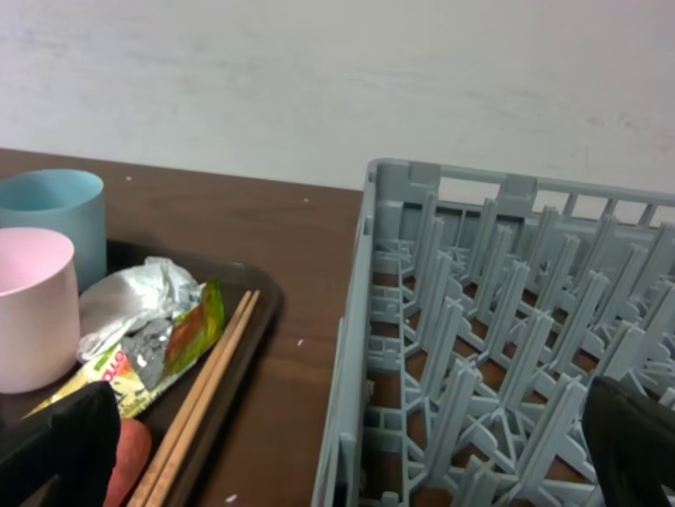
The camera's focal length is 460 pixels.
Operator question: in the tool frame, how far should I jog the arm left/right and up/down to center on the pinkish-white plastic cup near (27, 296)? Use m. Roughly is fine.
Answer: left by 0.18 m and down by 0.05 m
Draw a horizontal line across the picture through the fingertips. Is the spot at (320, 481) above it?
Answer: no
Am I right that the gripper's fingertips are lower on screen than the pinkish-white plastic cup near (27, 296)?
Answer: yes
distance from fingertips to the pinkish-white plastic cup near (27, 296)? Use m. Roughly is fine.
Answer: 0.23 m
